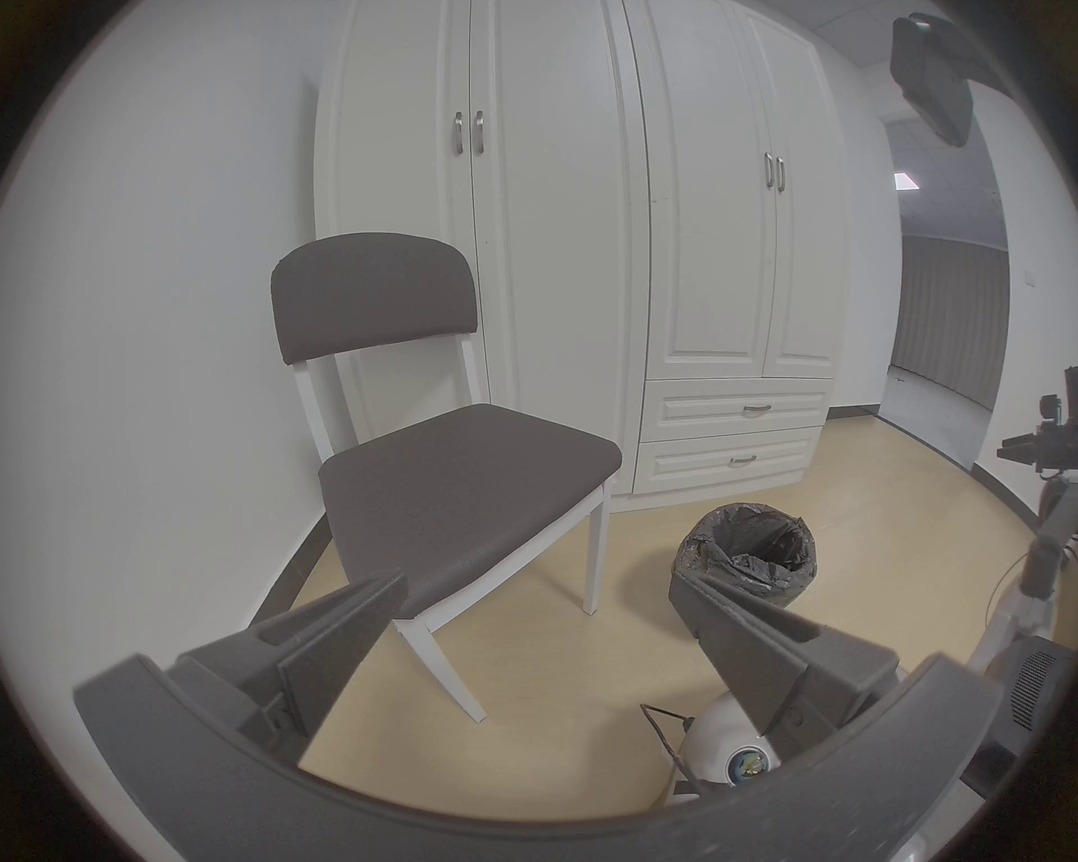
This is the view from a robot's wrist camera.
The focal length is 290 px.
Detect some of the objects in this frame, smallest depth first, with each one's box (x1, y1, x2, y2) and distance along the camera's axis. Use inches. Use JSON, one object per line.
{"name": "gray chair", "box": [271, 233, 622, 722], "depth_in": 12.8}
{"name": "black trash can", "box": [672, 503, 817, 607], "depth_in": 20.4}

